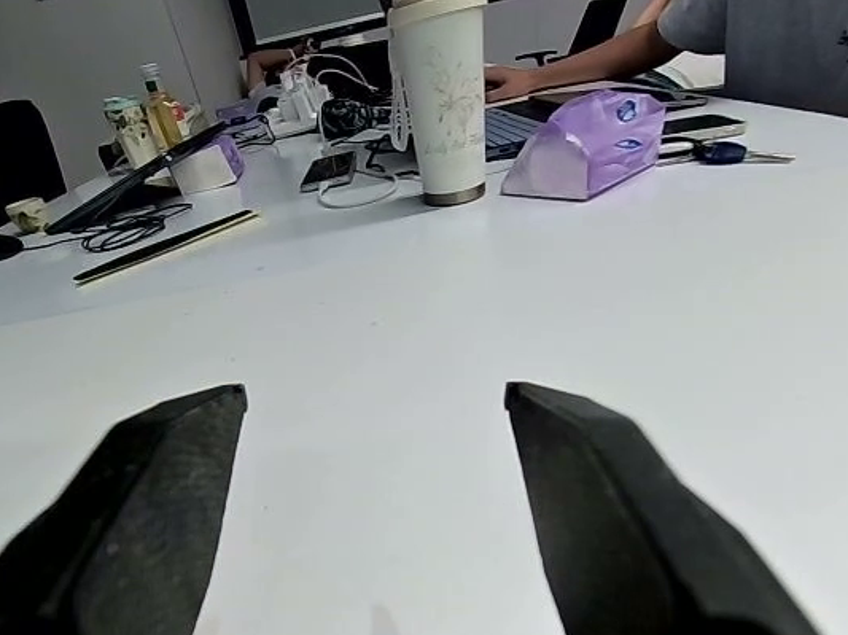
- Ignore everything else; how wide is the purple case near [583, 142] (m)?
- 0.122 metres, roughly.
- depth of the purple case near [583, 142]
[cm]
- Looks like 40.5 centimetres.
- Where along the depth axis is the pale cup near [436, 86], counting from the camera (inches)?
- 16.1 inches from the camera.
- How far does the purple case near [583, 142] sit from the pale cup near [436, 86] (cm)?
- I'd say 13.2 centimetres.
